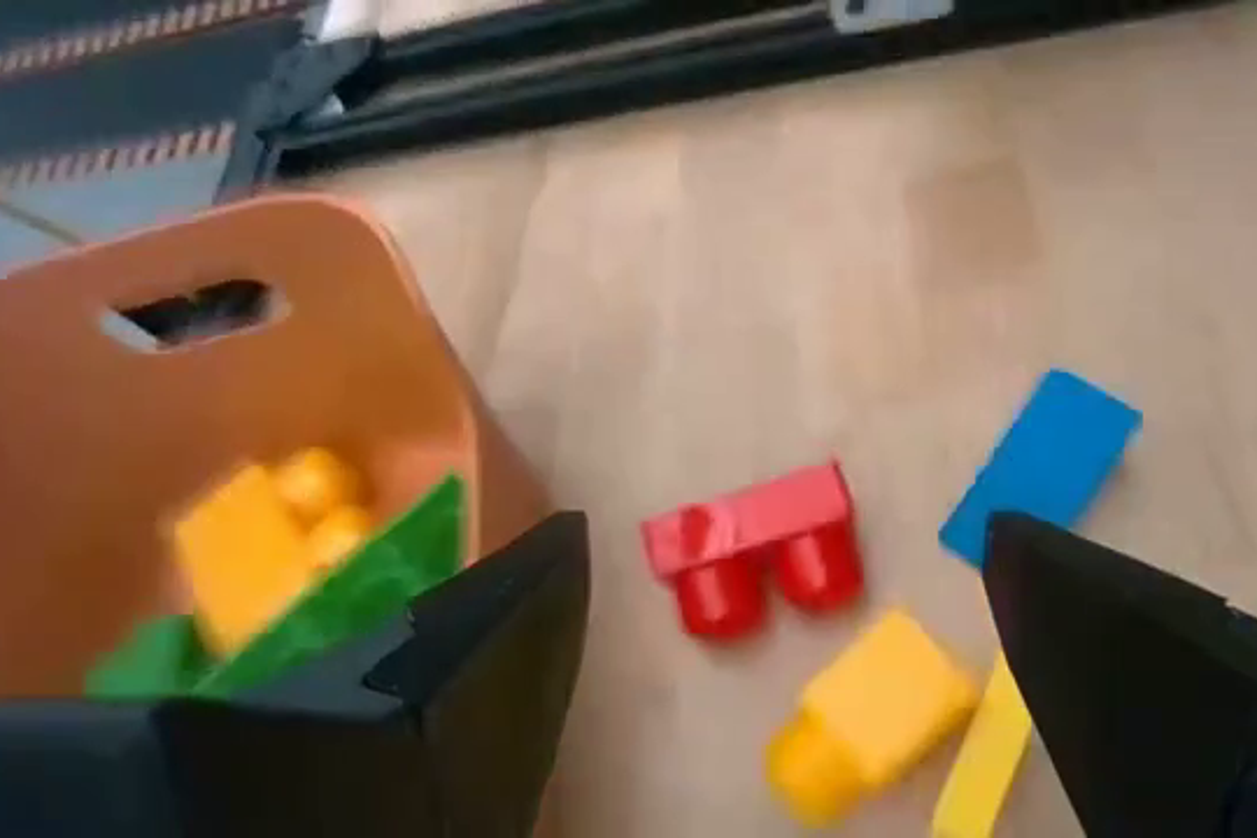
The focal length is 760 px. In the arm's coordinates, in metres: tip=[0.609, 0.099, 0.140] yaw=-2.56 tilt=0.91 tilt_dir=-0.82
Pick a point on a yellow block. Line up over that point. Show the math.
Yellow block: at (874, 701)
Where the gripper would land: (846, 697)
Error right in the picture ≈ 0.007 m
Error up in the picture ≈ -0.001 m
Picture right, in the arm's axes = (cos(yaw), sin(yaw)) = (cos(-2.56), sin(-2.56)) = (-0.836, -0.549)
Picture up, in the arm's axes = (-sin(yaw), cos(yaw)) = (0.549, -0.836)
Move = error right × picture right + error up × picture up = 0.007 × (-0.836, -0.549) + (-0.001) × (0.549, -0.836) = (-0.006, -0.003) m
Target = tip + move = (0.609, 0.099) + (-0.006, -0.003) = (0.603, 0.096) m
Length of the move = √((-0.006)² + (-0.003)²) = 0.007 m
Already lined up (within 0.02 m)? 0.007 < 0.02, so yes
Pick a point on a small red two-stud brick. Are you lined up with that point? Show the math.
Small red two-stud brick: at (755, 541)
Where the gripper would land: (846, 697)
Error right in the picture ≈ -0.022 m
Error up in the picture ≈ 0.045 m
Picture right, in the arm's axes = (cos(yaw), sin(yaw)) = (cos(-2.56), sin(-2.56)) = (-0.836, -0.549)
Picture up, in the arm's axes = (-sin(yaw), cos(yaw)) = (0.549, -0.836)
Move = error right × picture right + error up × picture up = -0.022 × (-0.836, -0.549) + 0.045 × (0.549, -0.836) = (0.043, -0.026) m
Target = tip + move = (0.609, 0.099) + (0.043, -0.026) = (0.652, 0.073) m
Length of the move = √(0.043² + (-0.026)²) = 0.050 m
Lined up (within 0.02 m)? 0.050 ≥ 0.02, so no
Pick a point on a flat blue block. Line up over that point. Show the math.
Flat blue block: at (1041, 462)
Where the gripper would land: (846, 697)
Error right in the picture ≈ 0.063 m
Error up in the picture ≈ 0.064 m
Picture right, in the arm's axes = (cos(yaw), sin(yaw)) = (cos(-2.56), sin(-2.56)) = (-0.836, -0.549)
Picture up, in the arm's axes = (-sin(yaw), cos(yaw)) = (0.549, -0.836)
Move = error right × picture right + error up × picture up = 0.063 × (-0.836, -0.549) + 0.064 × (0.549, -0.836) = (-0.018, -0.088) m
Target = tip + move = (0.609, 0.099) + (-0.018, -0.088) = (0.591, 0.011) m
Length of the move = √((-0.018)² + (-0.088)²) = 0.090 m
Already lined up (within 0.02 m)? 0.090 ≥ 0.02, so no
